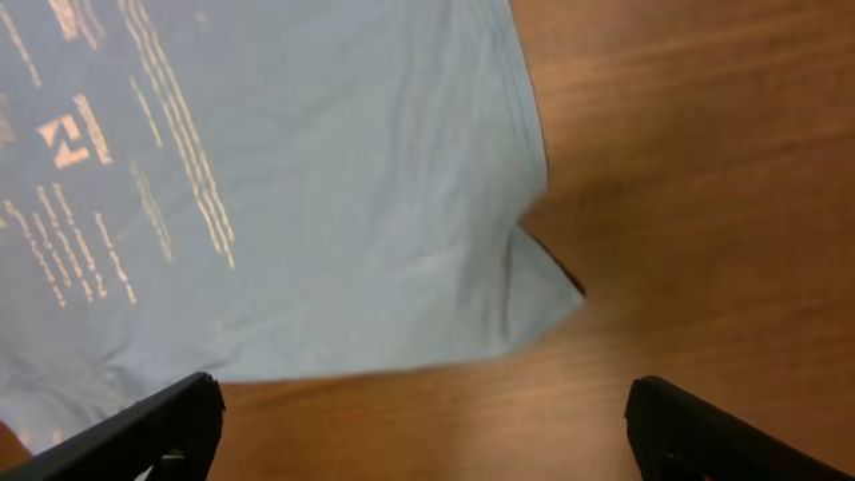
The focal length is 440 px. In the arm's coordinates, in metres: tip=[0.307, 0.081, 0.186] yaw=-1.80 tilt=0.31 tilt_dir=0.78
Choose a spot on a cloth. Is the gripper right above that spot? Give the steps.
Cloth: pixel (274, 165)
Going straight down, the gripper lands at: (505, 215)
Offset right in the image ~ -0.169 m
Offset up in the image ~ 0.027 m
Image right, in the arm's axes = (cos(yaw), sin(yaw)) = (cos(-1.80), sin(-1.80)) = (-0.227, -0.974)
Image up, in the arm's axes = (-sin(yaw), cos(yaw)) = (0.974, -0.227)
Move = offset right * image right + offset up * image up = -0.169 * (-0.227, -0.974) + 0.027 * (0.974, -0.227) = (0.065, 0.158) m
Target = tip + move = (0.307, 0.081) + (0.065, 0.158) = (0.372, 0.239) m
Length of the move = sqrt(0.065**2 + 0.158**2) = 0.171 m
Lined up (within 0.02 m)? 0.171 >= 0.02, so no
